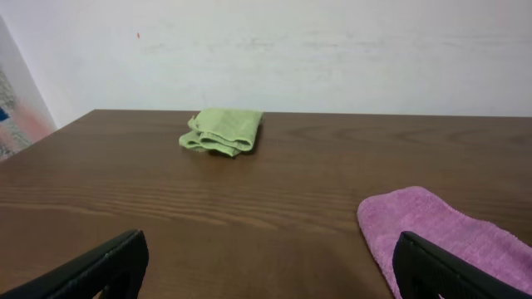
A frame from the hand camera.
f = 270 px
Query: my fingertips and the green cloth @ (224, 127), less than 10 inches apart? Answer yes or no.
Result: no
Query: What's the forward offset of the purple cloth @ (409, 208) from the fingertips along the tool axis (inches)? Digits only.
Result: 7.8
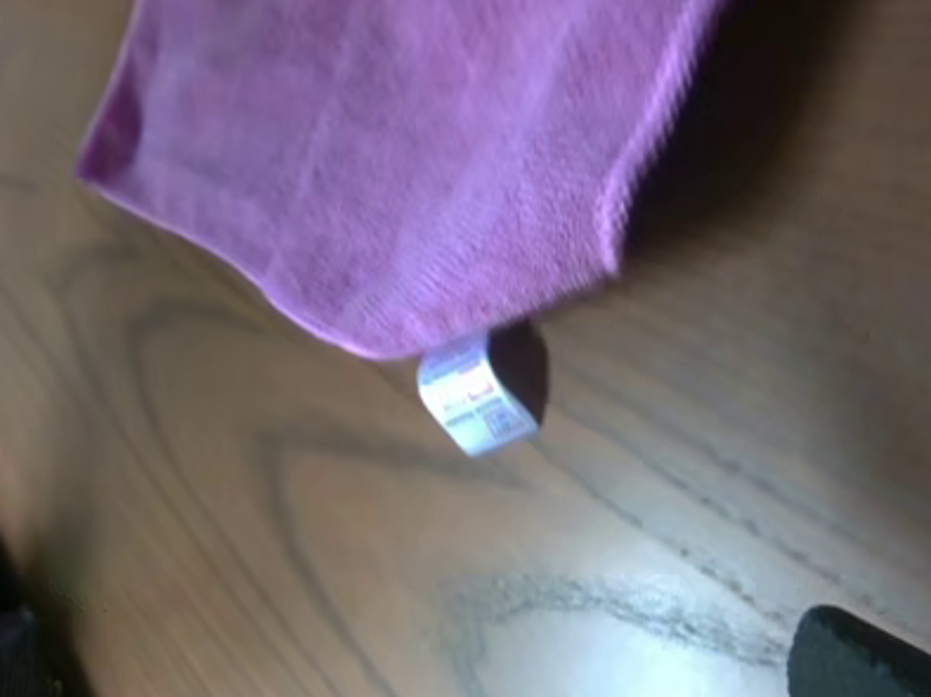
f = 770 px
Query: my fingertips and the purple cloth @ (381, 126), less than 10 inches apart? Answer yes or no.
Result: yes
